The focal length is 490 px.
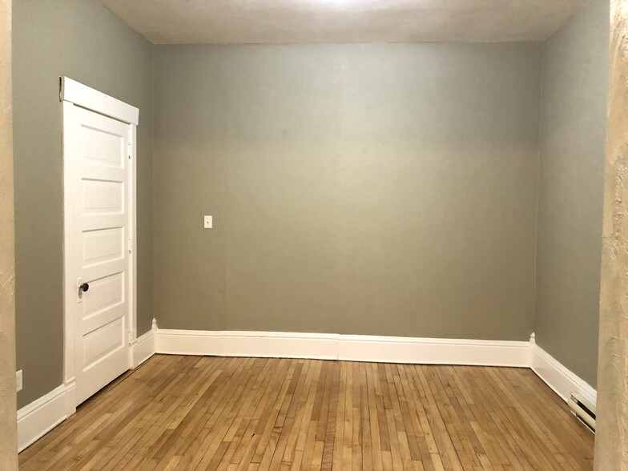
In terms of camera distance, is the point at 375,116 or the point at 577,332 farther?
the point at 375,116

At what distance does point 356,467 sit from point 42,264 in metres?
2.12

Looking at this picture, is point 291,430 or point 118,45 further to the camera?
point 118,45

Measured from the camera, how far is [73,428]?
9.74 ft

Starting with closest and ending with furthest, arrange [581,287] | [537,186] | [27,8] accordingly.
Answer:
1. [27,8]
2. [581,287]
3. [537,186]

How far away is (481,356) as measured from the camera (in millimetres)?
4262

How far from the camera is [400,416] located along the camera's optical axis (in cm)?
319

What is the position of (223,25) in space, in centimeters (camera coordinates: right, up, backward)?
(-72, 167, -387)

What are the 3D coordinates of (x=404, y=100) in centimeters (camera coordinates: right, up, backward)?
(79, 117, -423)

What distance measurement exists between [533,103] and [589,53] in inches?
34.9

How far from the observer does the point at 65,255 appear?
307 cm

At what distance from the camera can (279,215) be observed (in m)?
4.36

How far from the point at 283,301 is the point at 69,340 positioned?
5.96ft

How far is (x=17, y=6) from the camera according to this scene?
2615mm

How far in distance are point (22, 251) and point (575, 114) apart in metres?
3.68

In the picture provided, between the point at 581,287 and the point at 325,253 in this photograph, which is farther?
the point at 325,253

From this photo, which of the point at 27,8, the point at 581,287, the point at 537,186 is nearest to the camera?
the point at 27,8

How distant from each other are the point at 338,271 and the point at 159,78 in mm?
2361

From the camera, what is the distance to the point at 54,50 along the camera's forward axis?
293 centimetres

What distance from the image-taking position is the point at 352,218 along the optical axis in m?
4.31

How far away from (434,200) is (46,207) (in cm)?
297

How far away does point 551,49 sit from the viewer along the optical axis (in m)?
3.95

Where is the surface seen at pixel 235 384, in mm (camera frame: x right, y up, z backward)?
(-597, -1142, -3729)
